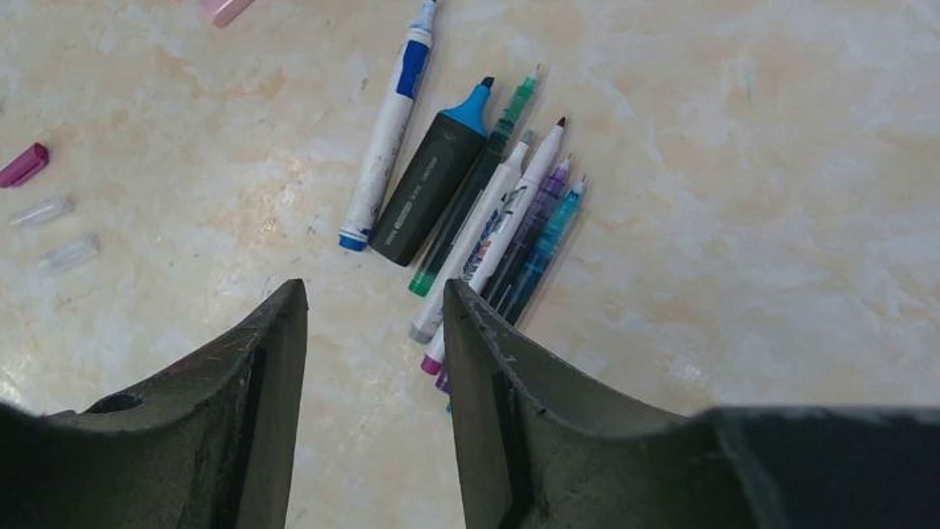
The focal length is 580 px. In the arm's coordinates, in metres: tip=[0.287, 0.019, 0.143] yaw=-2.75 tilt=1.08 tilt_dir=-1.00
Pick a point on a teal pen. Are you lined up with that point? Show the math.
Teal pen: at (548, 242)
Going straight down, the gripper lands at: (471, 305)
Error right in the image ≈ 0.037 m
Error up in the image ≈ 0.028 m
Image right, in the arm's axes = (cos(yaw), sin(yaw)) = (cos(-2.75), sin(-2.75)) = (-0.924, -0.382)
Image up, in the arm's axes = (-sin(yaw), cos(yaw)) = (0.382, -0.924)
Move = error right × image right + error up × image up = 0.037 × (-0.924, -0.382) + 0.028 × (0.382, -0.924) = (-0.023, -0.040) m
New position = tip + move = (0.287, 0.019) + (-0.023, -0.040) = (0.264, -0.021) m
Distance to move = √((-0.023)² + (-0.040)²) = 0.046 m
Lined up (within 0.02 m)? 0.046 ≥ 0.02, so no
